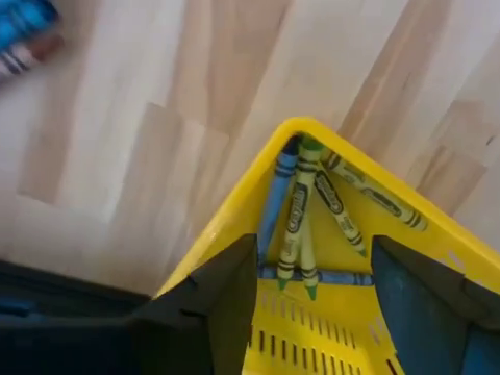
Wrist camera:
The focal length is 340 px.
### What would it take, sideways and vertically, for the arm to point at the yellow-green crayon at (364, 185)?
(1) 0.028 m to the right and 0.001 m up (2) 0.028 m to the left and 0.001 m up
(1) 0.028 m to the right and 0.001 m up

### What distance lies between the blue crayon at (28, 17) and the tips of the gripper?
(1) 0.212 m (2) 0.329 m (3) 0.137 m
(3) 0.137 m

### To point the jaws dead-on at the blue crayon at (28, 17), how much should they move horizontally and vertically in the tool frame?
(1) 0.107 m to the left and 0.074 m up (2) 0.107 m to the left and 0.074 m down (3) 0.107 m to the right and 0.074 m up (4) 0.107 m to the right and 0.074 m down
(1) 0.107 m to the left and 0.074 m up

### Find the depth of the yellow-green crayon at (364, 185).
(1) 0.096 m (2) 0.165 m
(2) 0.165 m

